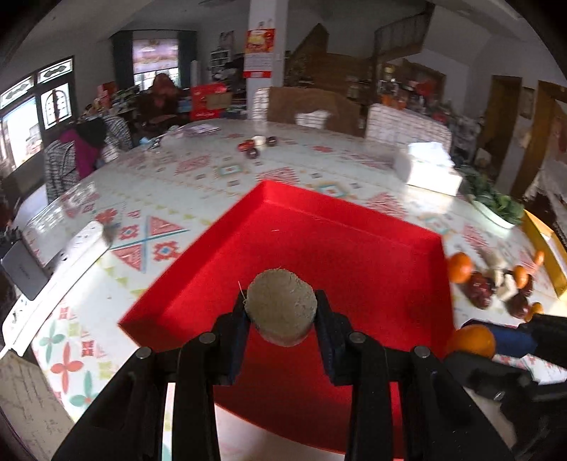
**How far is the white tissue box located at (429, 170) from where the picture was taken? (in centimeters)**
34.5 centimeters.

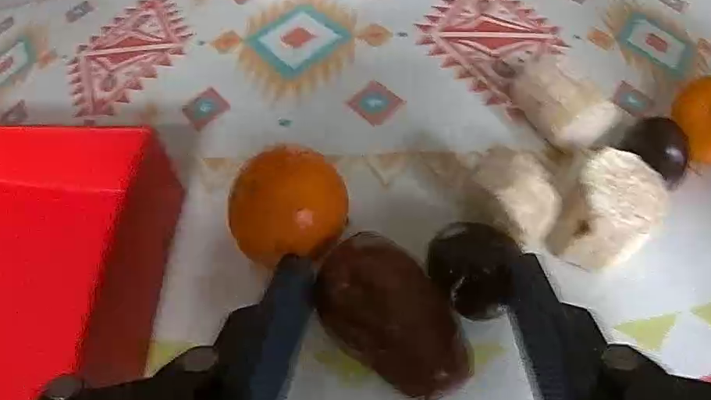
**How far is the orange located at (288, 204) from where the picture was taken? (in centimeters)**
11.9 centimeters.

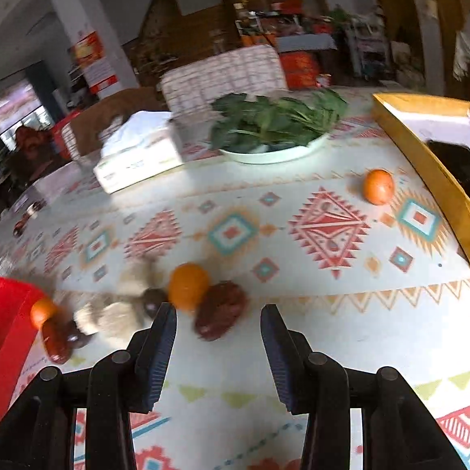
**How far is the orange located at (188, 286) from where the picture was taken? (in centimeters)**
17.2 centimeters.

